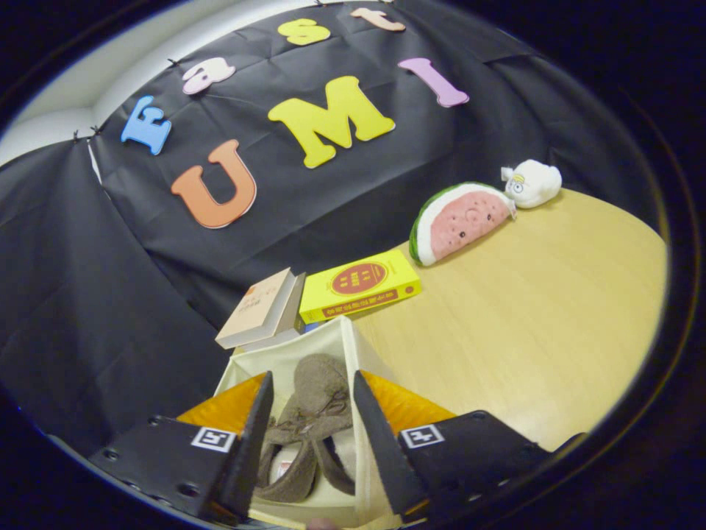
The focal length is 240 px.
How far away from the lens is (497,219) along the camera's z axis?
0.502 meters

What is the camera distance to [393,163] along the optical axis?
733mm

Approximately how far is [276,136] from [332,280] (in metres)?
0.592

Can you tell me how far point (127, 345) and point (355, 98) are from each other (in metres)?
1.304

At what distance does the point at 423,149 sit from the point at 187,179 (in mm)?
883

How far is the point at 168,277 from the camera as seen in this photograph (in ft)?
2.575

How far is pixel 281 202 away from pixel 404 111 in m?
0.588

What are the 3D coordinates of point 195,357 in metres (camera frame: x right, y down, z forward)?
(-0.636, 0.444, 0.746)

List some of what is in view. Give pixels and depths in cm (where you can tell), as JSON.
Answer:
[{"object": "yellow book", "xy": [359, 285], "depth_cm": 52.2}, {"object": "tan book", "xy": [259, 308], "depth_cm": 53.7}, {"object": "small white plush", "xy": [532, 182]}, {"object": "watermelon-slice plush", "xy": [459, 221], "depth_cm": 50.5}, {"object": "storage box", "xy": [348, 345]}, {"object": "light wooden table", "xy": [525, 316]}]

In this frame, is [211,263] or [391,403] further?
[211,263]

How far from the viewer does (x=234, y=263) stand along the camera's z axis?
83.3cm

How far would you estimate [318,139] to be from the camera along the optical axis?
2.246 ft

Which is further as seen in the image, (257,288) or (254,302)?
(257,288)

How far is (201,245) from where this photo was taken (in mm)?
790

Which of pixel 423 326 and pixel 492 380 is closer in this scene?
pixel 492 380

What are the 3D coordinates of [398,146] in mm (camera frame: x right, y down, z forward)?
(173, -461, 708)

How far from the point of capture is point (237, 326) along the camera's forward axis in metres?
0.491

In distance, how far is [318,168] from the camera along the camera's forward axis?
0.731 m
